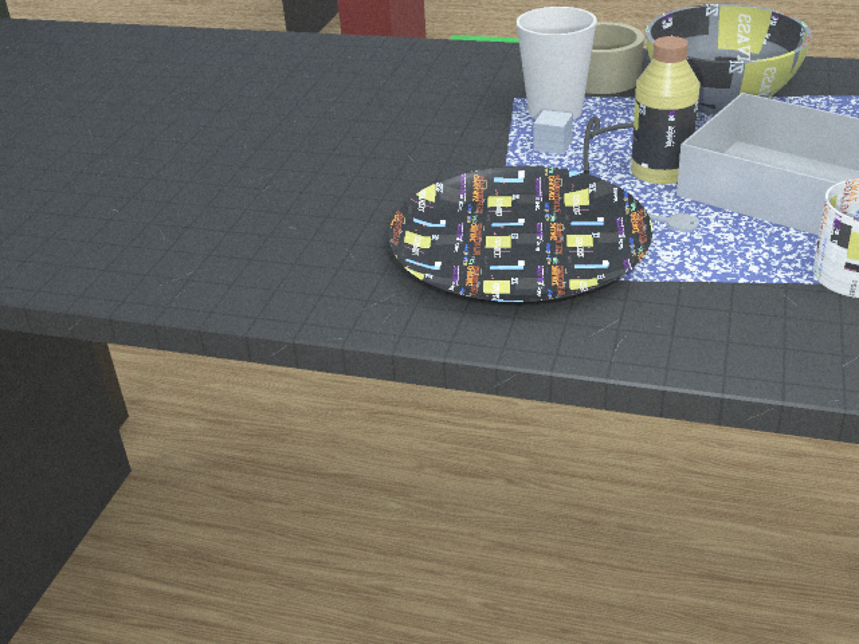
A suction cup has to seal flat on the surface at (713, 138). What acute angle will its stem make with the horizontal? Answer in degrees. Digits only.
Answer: 0
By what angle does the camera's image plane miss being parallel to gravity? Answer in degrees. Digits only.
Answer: 36
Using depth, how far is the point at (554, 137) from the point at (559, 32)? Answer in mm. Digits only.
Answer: 145
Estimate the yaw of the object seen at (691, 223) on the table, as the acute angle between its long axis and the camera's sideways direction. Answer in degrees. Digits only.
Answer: 28
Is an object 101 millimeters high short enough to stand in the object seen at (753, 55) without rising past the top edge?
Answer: Nope
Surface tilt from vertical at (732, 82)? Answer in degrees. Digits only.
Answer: 19
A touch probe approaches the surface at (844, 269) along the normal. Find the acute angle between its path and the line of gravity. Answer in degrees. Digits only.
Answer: 89
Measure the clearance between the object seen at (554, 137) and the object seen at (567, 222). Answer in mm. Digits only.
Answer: 59
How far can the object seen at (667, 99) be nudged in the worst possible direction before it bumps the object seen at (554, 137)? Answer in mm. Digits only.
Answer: 70
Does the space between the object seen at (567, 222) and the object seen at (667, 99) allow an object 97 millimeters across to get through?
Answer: Nope
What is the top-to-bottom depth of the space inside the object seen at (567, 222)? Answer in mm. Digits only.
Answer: 14
